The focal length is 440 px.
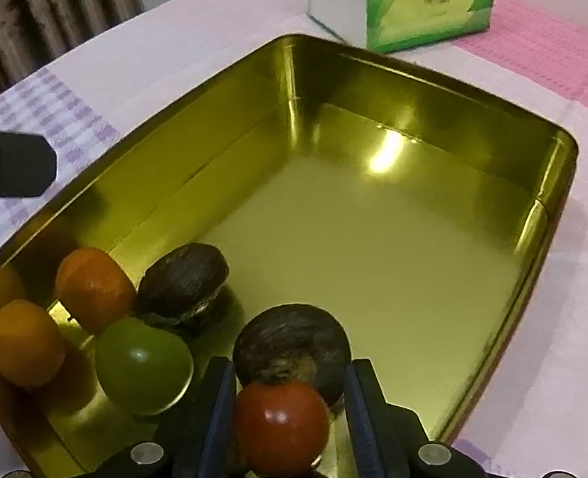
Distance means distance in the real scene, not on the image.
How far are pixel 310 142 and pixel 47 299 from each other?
161 mm

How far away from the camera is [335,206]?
21.1cm

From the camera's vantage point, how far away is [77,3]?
889 mm

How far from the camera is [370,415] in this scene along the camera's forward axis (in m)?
0.09

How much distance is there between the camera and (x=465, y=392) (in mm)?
148

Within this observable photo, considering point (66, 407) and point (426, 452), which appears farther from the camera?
point (66, 407)

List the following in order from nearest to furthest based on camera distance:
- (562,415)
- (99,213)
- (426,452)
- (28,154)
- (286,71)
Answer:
(426,452) < (28,154) < (562,415) < (99,213) < (286,71)

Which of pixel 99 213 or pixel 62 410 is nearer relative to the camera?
pixel 62 410

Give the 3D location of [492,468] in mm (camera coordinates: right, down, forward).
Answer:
(72, 82, 130)

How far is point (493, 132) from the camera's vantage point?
0.643ft

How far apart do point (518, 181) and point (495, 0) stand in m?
0.29

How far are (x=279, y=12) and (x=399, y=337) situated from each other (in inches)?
12.73

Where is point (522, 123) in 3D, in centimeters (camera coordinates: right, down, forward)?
(10.6, -5.5, 18.0)

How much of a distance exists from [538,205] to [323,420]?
0.507 feet

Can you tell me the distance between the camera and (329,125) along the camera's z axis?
249 mm

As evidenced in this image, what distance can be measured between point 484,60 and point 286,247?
8.99 inches

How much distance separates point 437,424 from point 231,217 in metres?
0.13

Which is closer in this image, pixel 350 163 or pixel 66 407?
pixel 66 407

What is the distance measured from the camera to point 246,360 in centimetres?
14.0

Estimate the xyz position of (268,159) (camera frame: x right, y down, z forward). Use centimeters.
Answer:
(-1.4, -4.3, 23.5)

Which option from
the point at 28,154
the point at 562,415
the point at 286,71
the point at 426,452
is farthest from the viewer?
the point at 286,71

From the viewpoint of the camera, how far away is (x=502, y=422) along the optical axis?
0.462 ft

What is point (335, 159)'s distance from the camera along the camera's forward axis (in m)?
0.23
